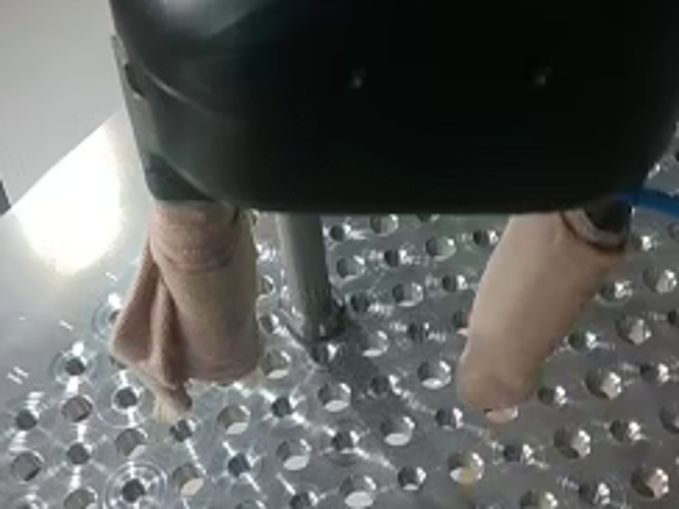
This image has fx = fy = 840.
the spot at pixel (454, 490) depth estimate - 21 cm.
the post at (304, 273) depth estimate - 22 cm.
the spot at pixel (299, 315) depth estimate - 24 cm.
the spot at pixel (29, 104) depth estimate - 135 cm.
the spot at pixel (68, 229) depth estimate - 27 cm.
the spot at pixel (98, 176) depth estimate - 29 cm.
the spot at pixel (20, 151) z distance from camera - 128 cm.
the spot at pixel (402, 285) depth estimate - 25 cm.
